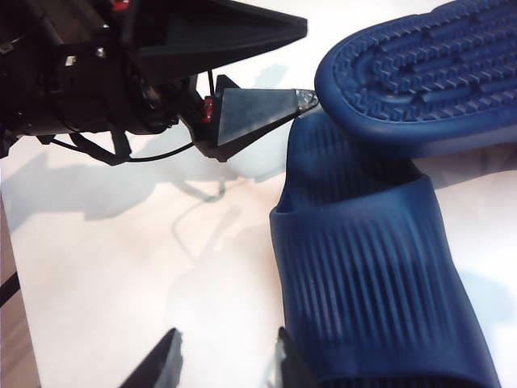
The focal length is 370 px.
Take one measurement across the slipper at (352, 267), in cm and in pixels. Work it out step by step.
Real span ≈ 9.6 cm
Endpoints: (283, 291), (445, 235)
Apparent span = √((445 − 283)² + (291 − 235)²) = 171 px
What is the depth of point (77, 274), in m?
0.38
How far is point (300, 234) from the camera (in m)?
0.21
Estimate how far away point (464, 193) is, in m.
0.26
